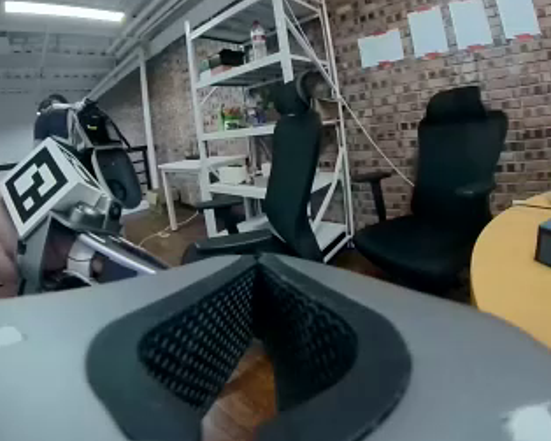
Query: What distance is the surface at (195,169) from the camera at?
Result: 2.16 meters
Query: Who's closer to the camera, the surface at (337,229) or the surface at (400,195)?
Result: the surface at (400,195)
Query: Work out how far the surface at (28,218) is from the surface at (341,231).
Result: 2.03 meters
Query: Camera distance of the surface at (28,218)?
Result: 0.16 meters
